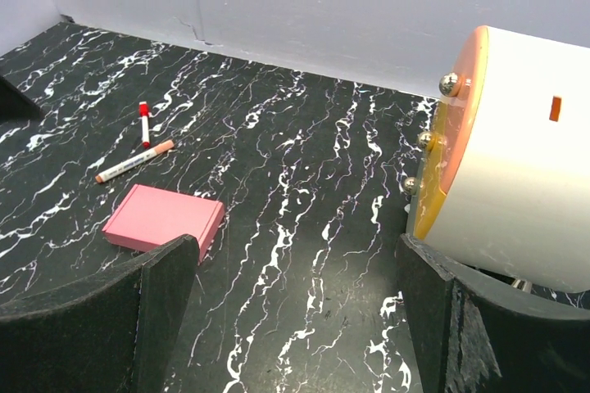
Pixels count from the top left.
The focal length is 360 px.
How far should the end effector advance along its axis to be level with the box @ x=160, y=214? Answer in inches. approx. 7.8 in
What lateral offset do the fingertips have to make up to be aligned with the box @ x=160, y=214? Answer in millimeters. 186 mm left
